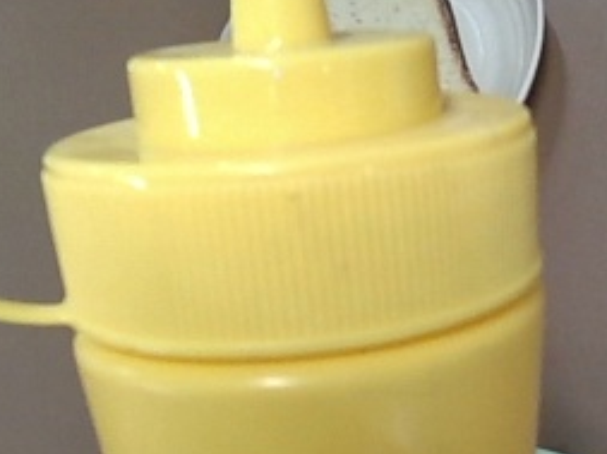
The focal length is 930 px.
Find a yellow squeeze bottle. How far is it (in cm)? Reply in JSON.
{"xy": [296, 246], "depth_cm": 9.1}
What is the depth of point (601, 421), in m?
0.410
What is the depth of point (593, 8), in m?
0.474
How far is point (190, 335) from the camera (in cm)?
9.4
